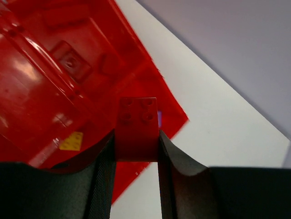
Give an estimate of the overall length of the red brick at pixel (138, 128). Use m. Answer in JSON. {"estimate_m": 0.051}
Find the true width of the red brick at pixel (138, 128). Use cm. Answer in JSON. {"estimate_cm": 3.2}
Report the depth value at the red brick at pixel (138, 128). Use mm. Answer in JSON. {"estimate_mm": 129}
